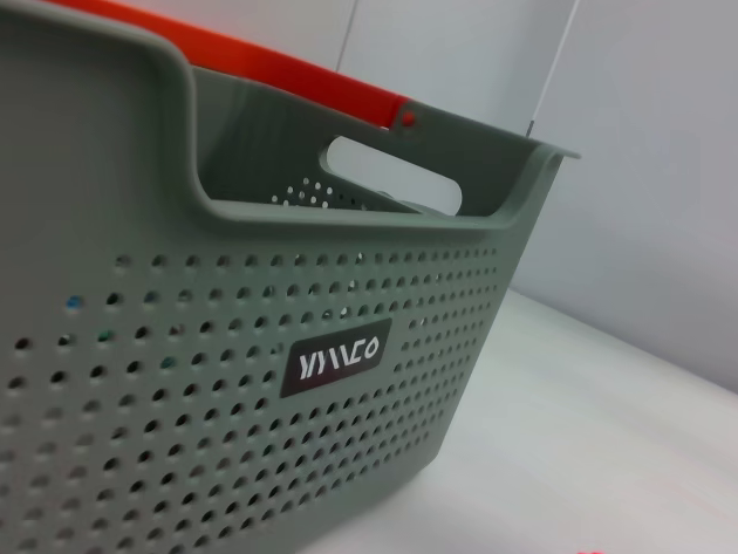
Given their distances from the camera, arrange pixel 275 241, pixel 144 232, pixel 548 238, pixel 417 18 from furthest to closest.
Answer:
1. pixel 548 238
2. pixel 417 18
3. pixel 275 241
4. pixel 144 232

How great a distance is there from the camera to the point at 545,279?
0.896 metres

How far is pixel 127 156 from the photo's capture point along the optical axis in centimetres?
16.1

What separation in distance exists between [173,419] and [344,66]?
427 millimetres

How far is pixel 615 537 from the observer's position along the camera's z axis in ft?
1.347

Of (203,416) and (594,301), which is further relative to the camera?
(594,301)

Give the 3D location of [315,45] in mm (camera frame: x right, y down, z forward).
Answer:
(-41, -177, 547)

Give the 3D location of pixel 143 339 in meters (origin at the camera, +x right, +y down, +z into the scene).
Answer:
(-0.060, 0.016, 0.189)

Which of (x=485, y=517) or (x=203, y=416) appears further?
(x=485, y=517)

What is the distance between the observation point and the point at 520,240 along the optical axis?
0.360m

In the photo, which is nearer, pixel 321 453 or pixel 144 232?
pixel 144 232

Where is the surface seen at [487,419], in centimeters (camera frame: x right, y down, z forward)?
(8.5, 10.2, 51.0)

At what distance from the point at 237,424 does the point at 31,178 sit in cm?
11.0

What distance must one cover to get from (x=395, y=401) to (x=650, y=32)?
660 millimetres

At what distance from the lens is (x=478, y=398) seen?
0.540 metres

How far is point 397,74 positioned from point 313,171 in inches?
7.55

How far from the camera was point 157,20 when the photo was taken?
43.3 centimetres

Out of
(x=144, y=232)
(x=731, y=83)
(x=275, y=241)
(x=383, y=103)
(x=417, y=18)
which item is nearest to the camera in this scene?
(x=144, y=232)

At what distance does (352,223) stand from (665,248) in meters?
0.692

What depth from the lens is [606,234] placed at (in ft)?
2.795

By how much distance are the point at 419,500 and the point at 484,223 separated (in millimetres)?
167

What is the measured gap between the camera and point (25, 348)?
16.6 centimetres

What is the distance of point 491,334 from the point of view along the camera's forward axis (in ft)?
2.314
